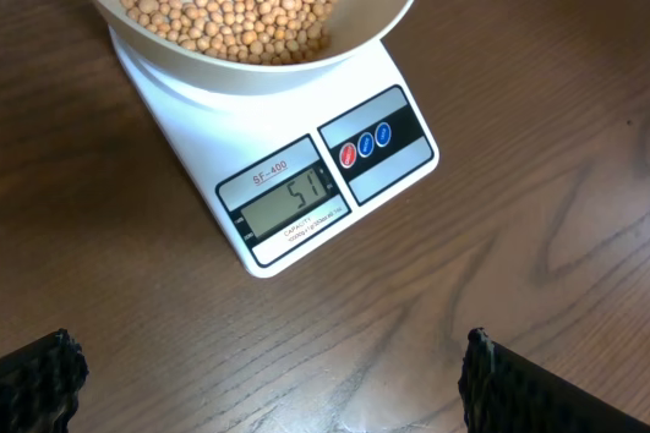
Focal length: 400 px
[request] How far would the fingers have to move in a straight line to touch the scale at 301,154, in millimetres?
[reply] 162 mm from the fingertips.
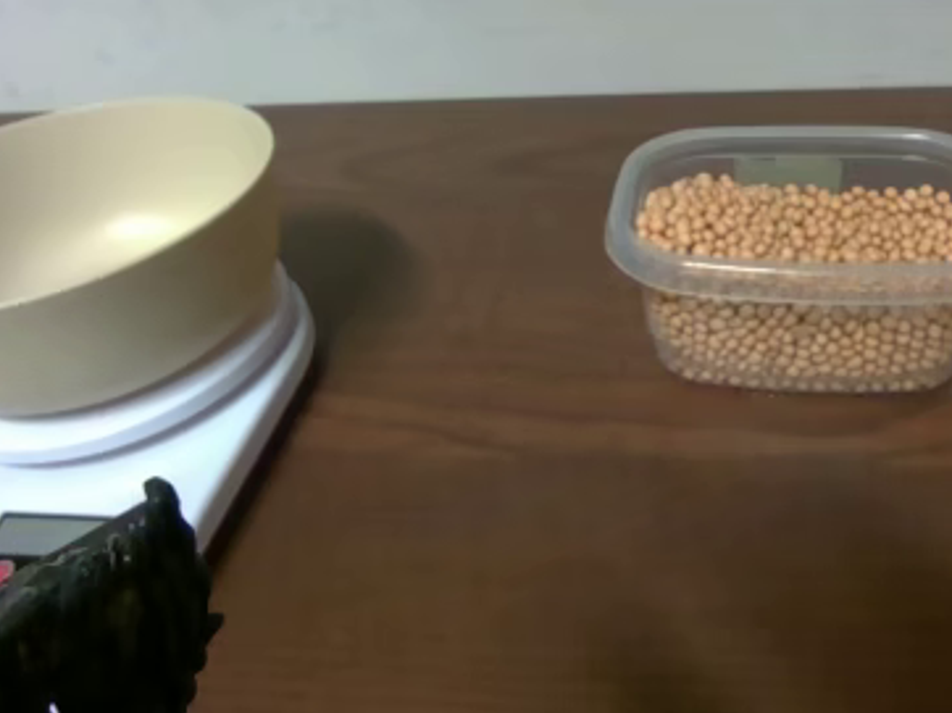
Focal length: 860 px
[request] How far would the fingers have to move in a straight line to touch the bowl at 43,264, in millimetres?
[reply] 390 mm from the fingertips.
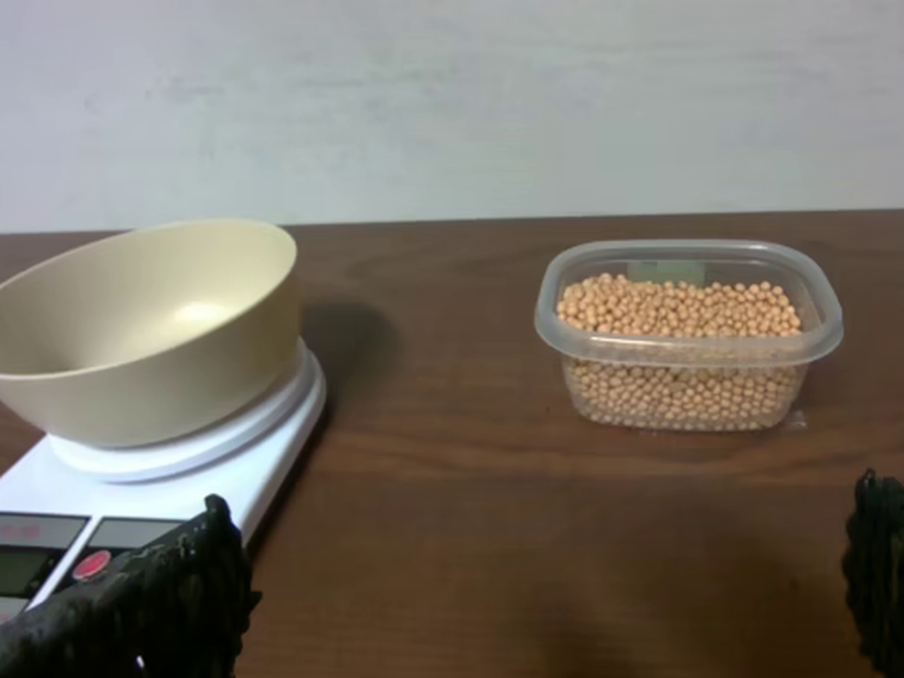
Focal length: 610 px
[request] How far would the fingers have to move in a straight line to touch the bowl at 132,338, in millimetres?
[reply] 390 mm from the fingertips.
